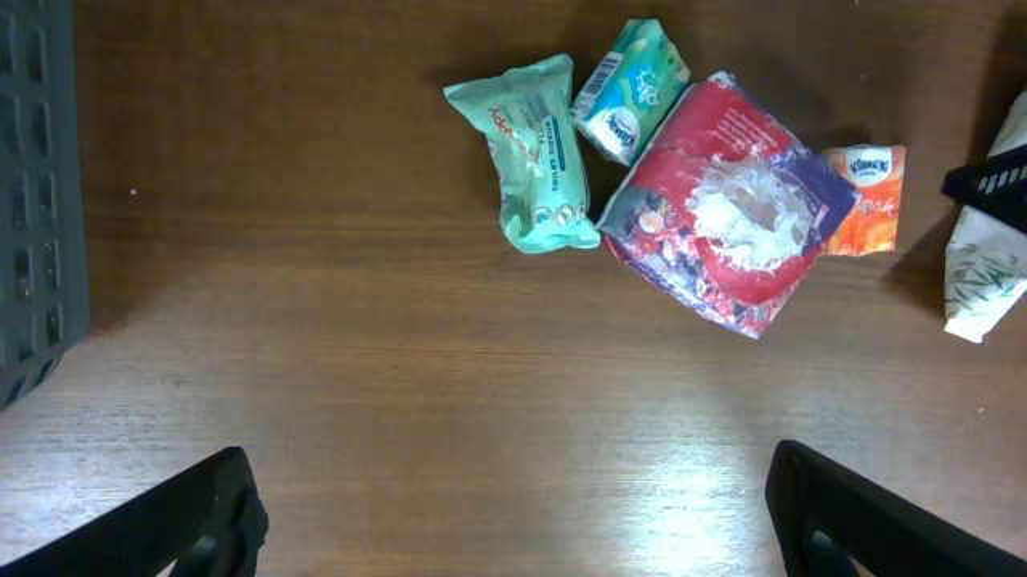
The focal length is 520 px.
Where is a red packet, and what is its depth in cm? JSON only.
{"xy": [722, 210], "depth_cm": 31.5}
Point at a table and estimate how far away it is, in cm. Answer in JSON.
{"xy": [674, 467], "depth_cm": 41.7}
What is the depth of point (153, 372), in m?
0.349
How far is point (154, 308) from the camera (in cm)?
34.2
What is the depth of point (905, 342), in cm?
42.5
